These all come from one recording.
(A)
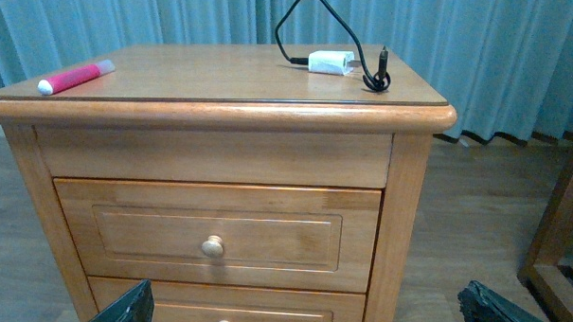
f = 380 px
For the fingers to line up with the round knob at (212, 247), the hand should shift 7.5 cm to the left.
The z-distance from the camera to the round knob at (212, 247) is 42.7 cm.
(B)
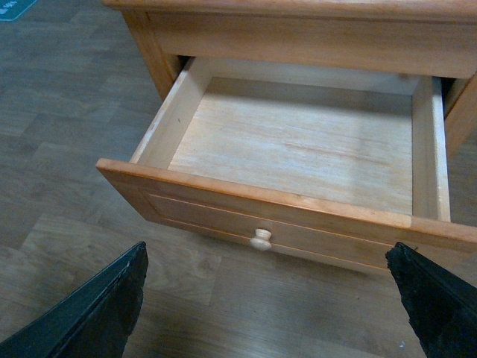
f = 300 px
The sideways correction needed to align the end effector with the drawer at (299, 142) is 7.7 cm to the right.
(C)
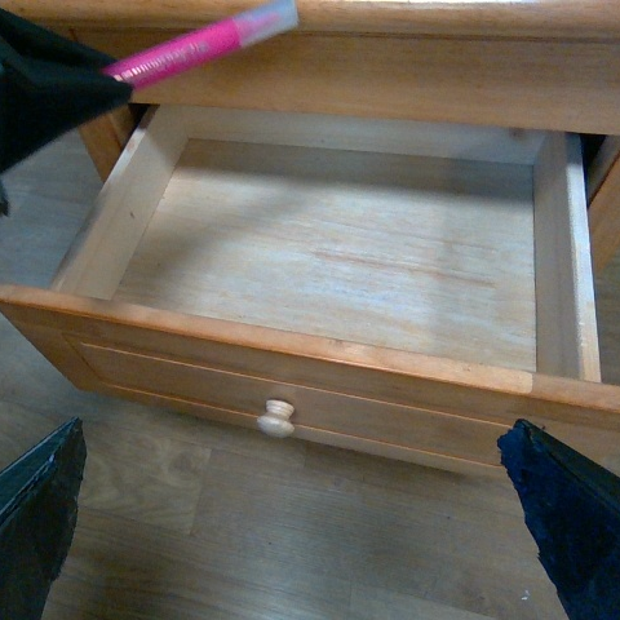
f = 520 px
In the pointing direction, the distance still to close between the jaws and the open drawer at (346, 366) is 13.9 cm.
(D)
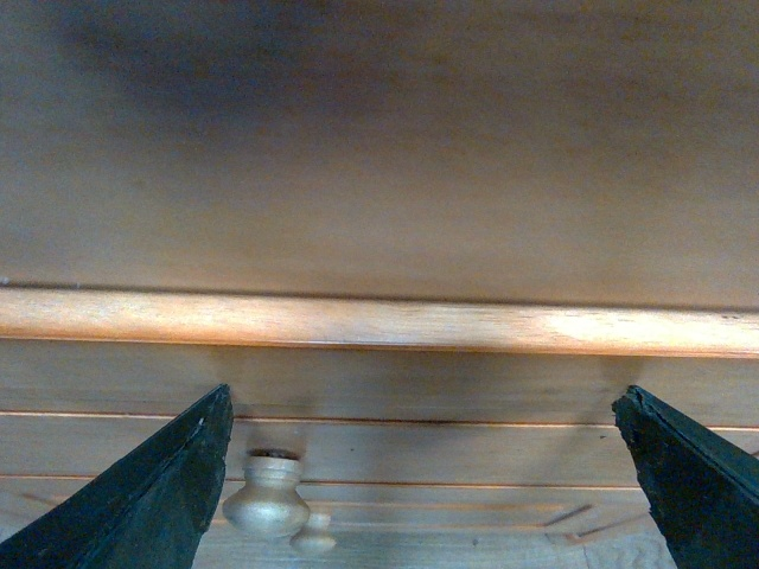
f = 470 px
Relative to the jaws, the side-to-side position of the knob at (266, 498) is 3.7 cm to the left.
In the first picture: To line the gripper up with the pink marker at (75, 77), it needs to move 22.5 cm to the left.
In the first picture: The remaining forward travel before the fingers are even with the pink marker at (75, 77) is 35.2 cm.
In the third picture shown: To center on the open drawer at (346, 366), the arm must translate right.
